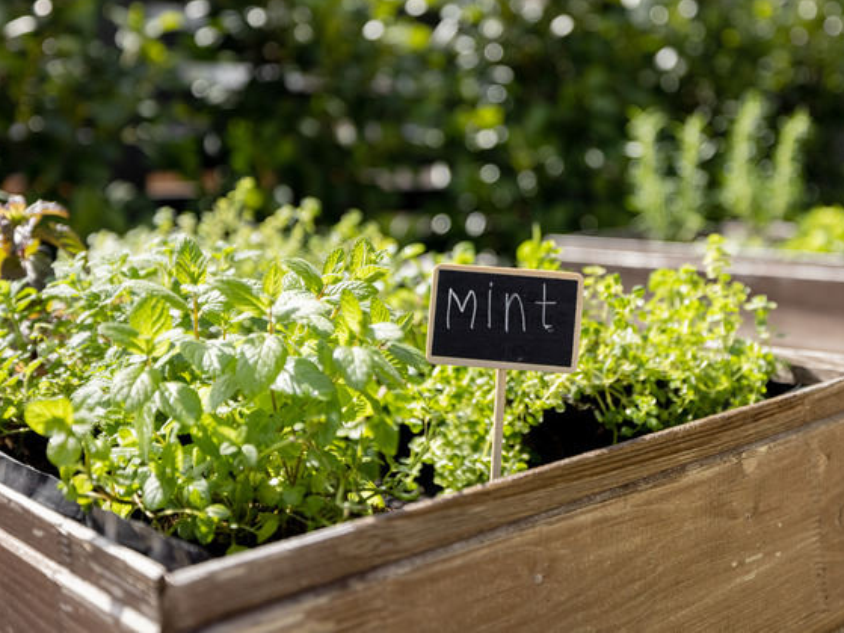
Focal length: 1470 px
The camera is separated from the green mint leaf at (x=153, y=292) by 93.3 cm.
From the look of it, the mint plant at (x=239, y=398) is 99.6 cm from the camera.
Along the camera's viewing axis, the leafy green shrub at (x=615, y=372) is 114.8 cm out.
The leafy green shrub at (x=615, y=372) lies at a distance from the green mint leaf at (x=153, y=292) of about 38.1 cm.
The estimated depth of the wooden sign stake at (x=505, y=327) from the camera is 99.2 cm.
